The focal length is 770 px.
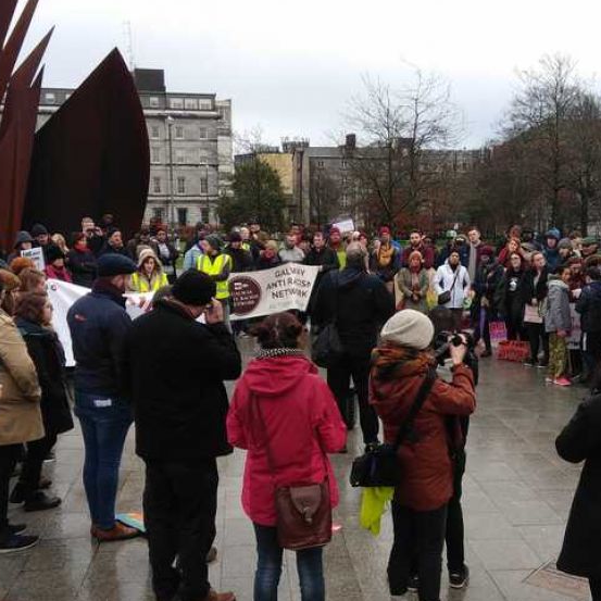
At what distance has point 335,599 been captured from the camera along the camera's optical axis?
14.6 feet

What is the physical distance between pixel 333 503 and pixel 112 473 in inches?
85.9

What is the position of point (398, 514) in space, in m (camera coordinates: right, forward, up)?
(0.50, 3.90, -1.10)

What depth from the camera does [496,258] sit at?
45.4 feet

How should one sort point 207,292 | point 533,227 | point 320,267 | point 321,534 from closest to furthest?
point 321,534 → point 207,292 → point 320,267 → point 533,227

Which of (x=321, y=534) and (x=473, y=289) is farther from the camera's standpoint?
(x=473, y=289)

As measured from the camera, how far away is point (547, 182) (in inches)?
1437

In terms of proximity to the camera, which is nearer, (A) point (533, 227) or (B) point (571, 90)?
(B) point (571, 90)

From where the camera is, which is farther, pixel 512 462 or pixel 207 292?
pixel 512 462

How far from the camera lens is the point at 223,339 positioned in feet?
13.8

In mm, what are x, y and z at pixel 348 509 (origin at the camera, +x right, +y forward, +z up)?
(371, 5900, -1621)

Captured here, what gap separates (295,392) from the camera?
3.51 metres

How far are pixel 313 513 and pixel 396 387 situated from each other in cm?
71

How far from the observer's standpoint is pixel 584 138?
1513 inches

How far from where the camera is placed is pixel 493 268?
12.7 metres

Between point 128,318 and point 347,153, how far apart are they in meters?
24.1

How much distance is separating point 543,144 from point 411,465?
113 feet

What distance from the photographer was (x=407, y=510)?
12.7 ft

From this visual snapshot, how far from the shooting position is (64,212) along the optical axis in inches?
787

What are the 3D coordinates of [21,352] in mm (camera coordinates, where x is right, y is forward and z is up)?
(-1865, 5210, -352)

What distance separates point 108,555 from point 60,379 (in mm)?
1517

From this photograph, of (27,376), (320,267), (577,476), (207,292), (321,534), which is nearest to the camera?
(321,534)

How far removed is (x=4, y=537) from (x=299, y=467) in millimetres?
2838
